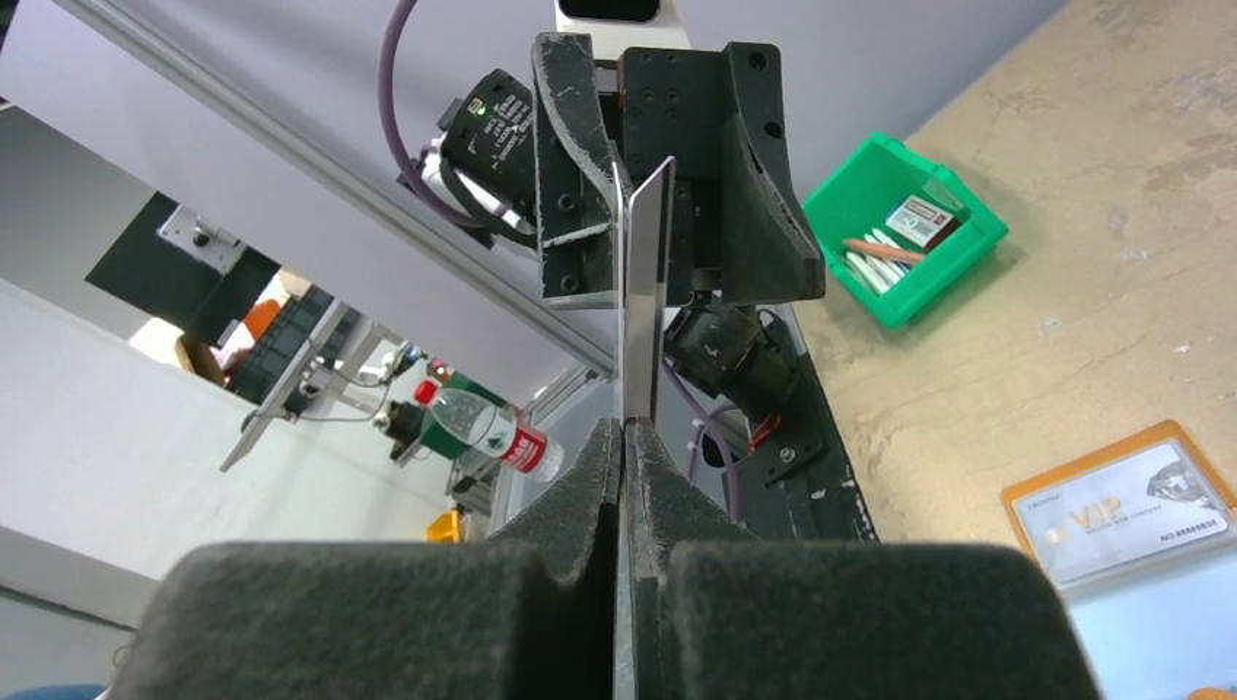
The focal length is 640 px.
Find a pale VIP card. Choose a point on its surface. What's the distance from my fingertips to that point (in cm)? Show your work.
Where the fingertips would meet: at (623, 425), depth: about 15.0 cm
Pale VIP card: at (1135, 506), depth: about 34.7 cm
Ahead = object depth - fingertip depth = 34.7 - 15.0 = 19.7 cm
Right of the fingertips: about 28.2 cm
Down from the fingertips: about 6.6 cm
Straight-line distance = sqrt(ahead^2 + right^2 + down^2) = sqrt(19.7^2 + 28.2^2 + 6.6^2) = 35.0 cm
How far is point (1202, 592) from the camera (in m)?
0.306
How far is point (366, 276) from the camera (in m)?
1.058
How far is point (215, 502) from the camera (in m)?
2.634
